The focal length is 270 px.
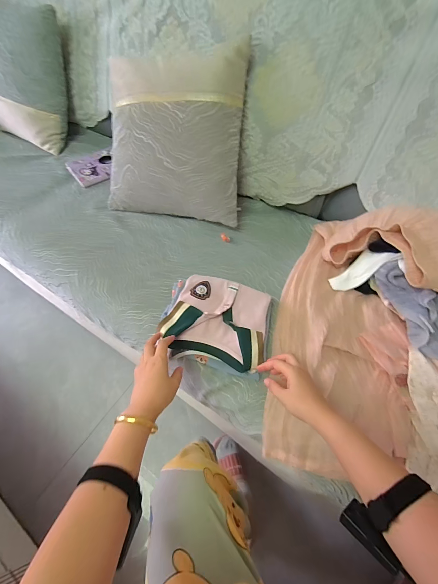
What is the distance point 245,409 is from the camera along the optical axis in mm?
568

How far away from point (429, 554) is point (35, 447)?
1012mm

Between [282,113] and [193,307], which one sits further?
[282,113]

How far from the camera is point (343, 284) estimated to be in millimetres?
662

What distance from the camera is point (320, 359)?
0.567 metres

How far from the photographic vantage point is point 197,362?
59.1 cm

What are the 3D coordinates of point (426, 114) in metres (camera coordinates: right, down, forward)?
(0.436, -0.372, 0.562)

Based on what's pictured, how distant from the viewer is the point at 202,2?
2.204ft

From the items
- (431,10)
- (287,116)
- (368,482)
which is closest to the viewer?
(368,482)

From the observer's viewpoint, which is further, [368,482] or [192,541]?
[192,541]

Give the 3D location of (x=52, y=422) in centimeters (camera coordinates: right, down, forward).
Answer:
(-56.0, 44.1, 90.1)

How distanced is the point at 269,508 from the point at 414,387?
59.9 cm

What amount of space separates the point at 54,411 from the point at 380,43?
4.409ft

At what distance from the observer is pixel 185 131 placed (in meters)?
0.682

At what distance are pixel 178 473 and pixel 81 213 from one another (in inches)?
31.44

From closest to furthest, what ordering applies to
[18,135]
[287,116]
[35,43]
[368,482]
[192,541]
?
[368,482]
[192,541]
[287,116]
[35,43]
[18,135]

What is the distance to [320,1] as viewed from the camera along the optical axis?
1.856ft

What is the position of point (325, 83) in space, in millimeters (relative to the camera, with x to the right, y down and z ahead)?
(249, -488, 628)

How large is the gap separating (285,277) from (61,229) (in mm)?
696

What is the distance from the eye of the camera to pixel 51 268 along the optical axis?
748 millimetres

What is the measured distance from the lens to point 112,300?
67.8cm

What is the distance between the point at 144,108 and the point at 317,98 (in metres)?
0.442

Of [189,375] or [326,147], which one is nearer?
[189,375]
